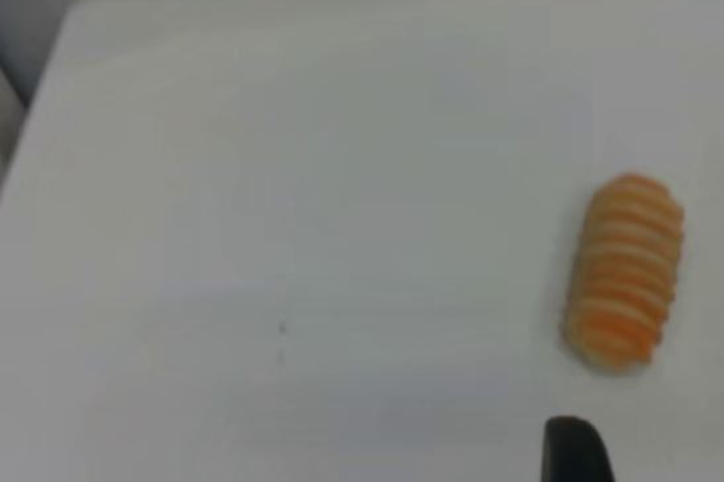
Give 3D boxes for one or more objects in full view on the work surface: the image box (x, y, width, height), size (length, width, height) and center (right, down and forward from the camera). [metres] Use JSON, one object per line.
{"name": "orange striped bread roll", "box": [561, 173, 122, 199], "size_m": [0.138, 0.061, 0.042], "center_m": [0.166, 0.021, 0.505]}

